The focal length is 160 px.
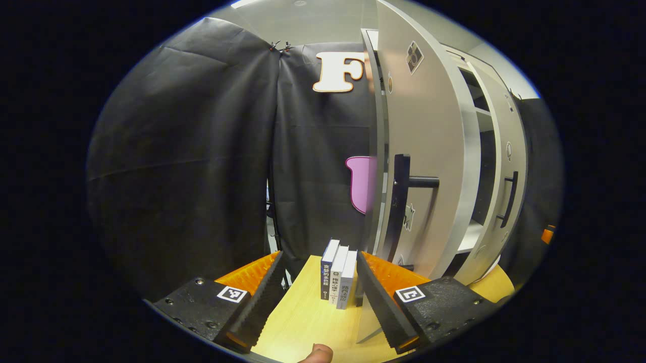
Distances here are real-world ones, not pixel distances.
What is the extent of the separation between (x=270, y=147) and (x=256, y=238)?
1.417ft

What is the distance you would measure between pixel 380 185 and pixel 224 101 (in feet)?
1.678

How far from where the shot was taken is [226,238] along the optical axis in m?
0.425

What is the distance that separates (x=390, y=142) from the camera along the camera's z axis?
28.8cm

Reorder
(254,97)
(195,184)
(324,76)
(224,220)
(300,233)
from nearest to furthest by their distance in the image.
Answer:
1. (195,184)
2. (224,220)
3. (254,97)
4. (324,76)
5. (300,233)

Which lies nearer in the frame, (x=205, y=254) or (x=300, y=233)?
(x=205, y=254)

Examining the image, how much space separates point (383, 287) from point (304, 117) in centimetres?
72.8

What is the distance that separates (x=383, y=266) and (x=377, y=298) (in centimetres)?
3.8

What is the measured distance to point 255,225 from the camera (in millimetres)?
576

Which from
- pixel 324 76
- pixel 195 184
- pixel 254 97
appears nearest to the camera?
pixel 195 184

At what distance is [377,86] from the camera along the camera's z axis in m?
0.272

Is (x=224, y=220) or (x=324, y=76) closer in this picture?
(x=224, y=220)

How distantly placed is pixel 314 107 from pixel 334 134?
17.3cm

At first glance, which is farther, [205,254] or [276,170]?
[276,170]

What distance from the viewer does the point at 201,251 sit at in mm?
325

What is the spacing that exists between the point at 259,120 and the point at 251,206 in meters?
0.375

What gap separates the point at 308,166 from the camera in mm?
710

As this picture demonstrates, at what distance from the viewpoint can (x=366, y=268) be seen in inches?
4.19

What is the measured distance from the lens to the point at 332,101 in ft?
2.036

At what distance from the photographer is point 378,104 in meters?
0.281

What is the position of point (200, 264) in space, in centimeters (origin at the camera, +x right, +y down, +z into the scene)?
(-35.6, 26.9, 31.3)

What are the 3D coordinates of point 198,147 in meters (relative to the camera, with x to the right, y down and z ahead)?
(-0.322, -0.107, 0.319)

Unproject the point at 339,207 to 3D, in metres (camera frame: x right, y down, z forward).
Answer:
(0.084, 0.126, 0.740)
